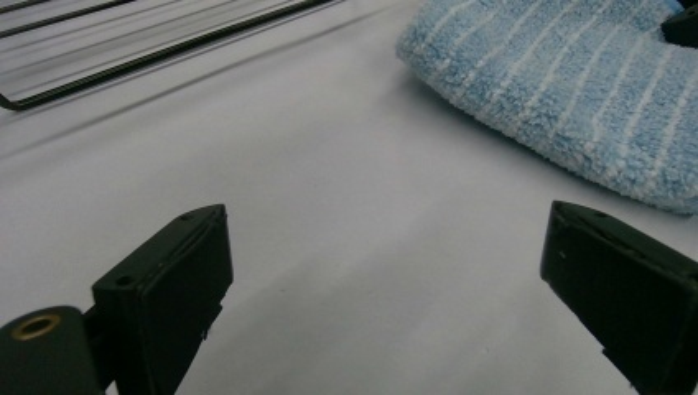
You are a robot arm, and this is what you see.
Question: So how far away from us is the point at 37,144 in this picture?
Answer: In camera coordinates, the point at 37,144 has a depth of 15.8 centimetres.

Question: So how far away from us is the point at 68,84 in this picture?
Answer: In camera coordinates, the point at 68,84 has a depth of 17.8 centimetres.

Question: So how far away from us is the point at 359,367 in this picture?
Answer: In camera coordinates, the point at 359,367 has a depth of 11.7 centimetres.

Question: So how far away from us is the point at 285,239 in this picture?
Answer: In camera coordinates, the point at 285,239 has a depth of 13.9 centimetres.

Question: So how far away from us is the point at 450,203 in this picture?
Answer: In camera coordinates, the point at 450,203 has a depth of 15.2 centimetres.

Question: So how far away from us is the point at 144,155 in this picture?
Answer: In camera coordinates, the point at 144,155 has a depth of 15.8 centimetres.

